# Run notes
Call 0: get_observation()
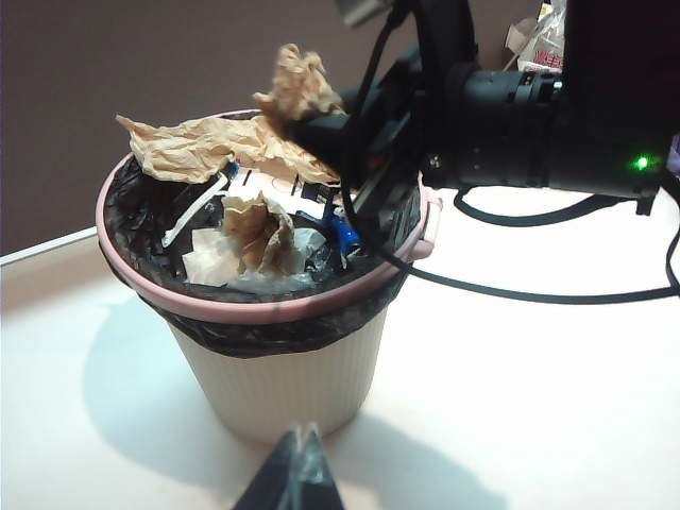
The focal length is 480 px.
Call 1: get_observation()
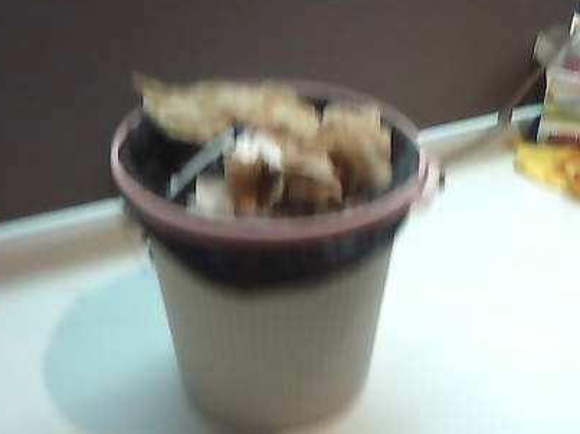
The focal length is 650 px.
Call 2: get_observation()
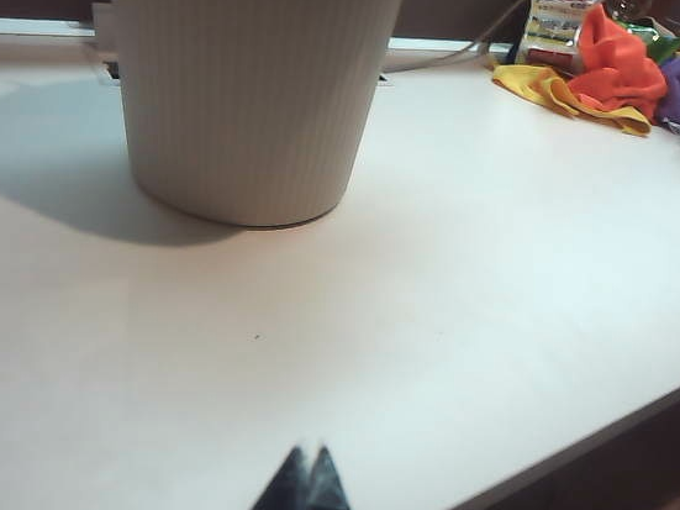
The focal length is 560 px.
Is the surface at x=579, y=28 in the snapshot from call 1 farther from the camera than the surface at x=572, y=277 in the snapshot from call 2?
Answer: yes
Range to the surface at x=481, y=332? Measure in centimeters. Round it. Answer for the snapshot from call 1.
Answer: approximately 71 cm
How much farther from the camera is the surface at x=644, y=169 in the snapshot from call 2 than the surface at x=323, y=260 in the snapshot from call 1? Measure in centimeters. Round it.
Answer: 28 cm
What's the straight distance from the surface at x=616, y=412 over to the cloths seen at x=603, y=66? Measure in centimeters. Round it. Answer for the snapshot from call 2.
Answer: approximately 69 cm
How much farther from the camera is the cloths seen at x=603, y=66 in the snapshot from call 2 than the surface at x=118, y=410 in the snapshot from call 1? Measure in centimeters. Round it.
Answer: 23 cm
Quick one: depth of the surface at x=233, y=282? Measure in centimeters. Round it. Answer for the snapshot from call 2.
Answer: approximately 39 cm
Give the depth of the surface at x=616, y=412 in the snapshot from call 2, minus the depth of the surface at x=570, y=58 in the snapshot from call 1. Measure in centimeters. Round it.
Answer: -68 cm
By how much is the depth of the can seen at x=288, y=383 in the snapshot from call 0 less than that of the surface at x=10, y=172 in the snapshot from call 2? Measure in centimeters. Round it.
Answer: 6 cm
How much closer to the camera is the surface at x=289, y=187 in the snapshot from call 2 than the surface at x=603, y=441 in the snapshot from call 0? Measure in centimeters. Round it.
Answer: 7 cm
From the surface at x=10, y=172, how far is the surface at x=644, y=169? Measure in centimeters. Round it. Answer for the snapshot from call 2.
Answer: approximately 71 cm
